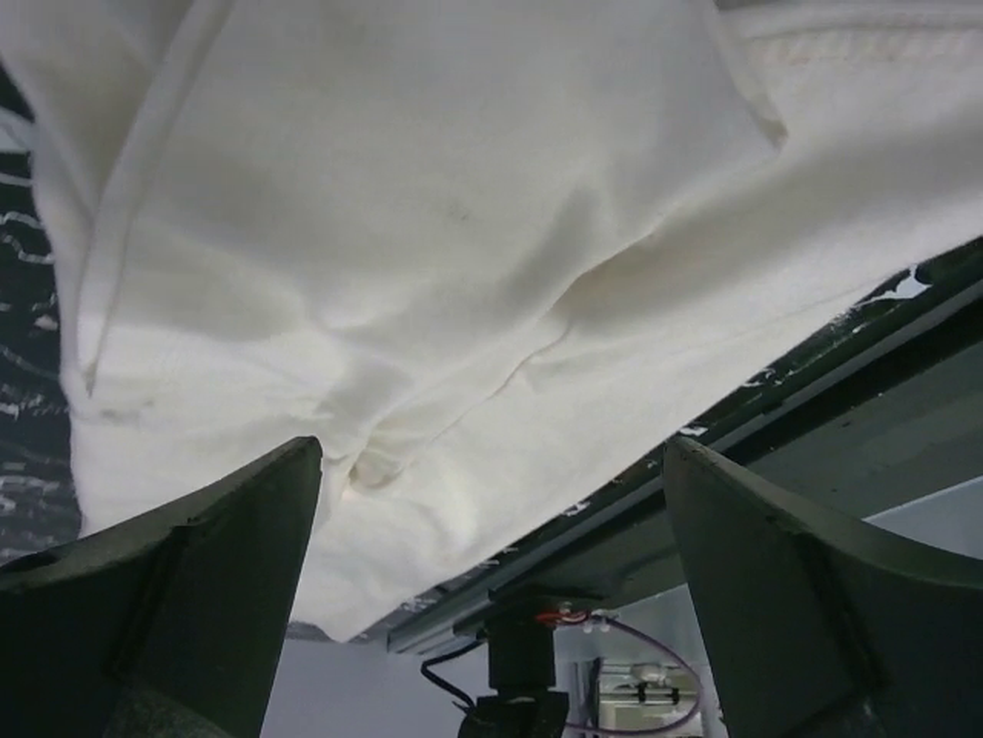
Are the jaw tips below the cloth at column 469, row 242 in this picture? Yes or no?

Yes.

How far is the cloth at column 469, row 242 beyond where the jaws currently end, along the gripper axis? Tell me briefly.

47 mm.

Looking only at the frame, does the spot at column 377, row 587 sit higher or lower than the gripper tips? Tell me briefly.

The spot at column 377, row 587 is lower in the frame.

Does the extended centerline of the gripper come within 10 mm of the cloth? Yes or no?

No.

